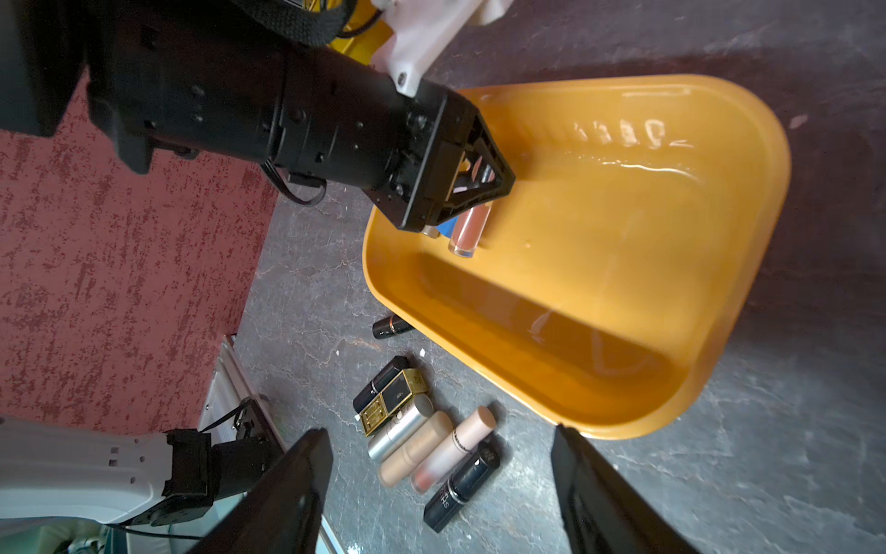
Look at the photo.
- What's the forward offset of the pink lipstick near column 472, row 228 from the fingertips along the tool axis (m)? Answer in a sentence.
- Along the gripper's pointing direction, the pink lipstick near column 472, row 228 lies ahead of the fingertips by 0.186 meters.
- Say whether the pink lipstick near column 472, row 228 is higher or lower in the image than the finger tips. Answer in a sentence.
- The pink lipstick near column 472, row 228 is higher in the image.
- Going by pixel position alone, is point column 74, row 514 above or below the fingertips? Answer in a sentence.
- In the picture, point column 74, row 514 is below the fingertips.
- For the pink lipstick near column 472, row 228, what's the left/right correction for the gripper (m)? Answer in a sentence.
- The arm's lateral step to align the jaws with the pink lipstick near column 472, row 228 is 0.028 meters to the right.
